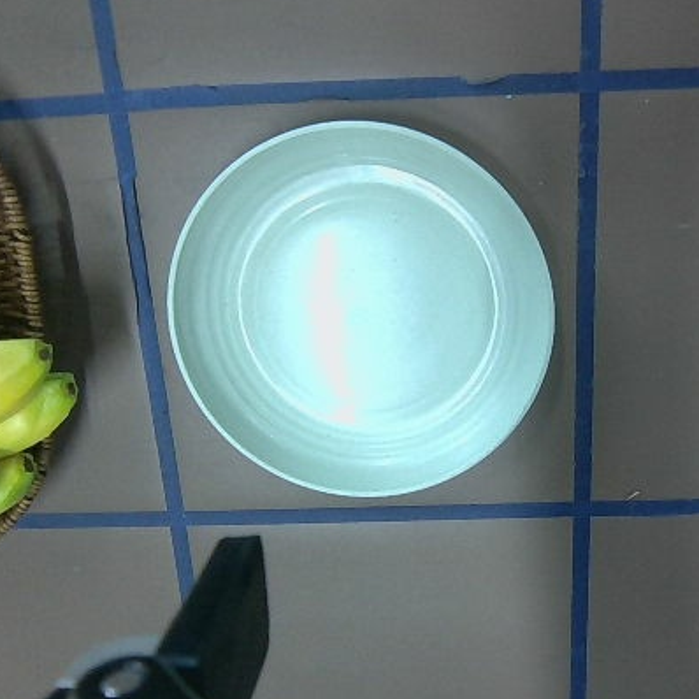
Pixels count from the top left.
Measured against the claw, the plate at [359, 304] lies left.
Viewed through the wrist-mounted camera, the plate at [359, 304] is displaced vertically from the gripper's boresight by 5 millimeters up.
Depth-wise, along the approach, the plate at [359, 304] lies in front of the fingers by 283 millimeters.
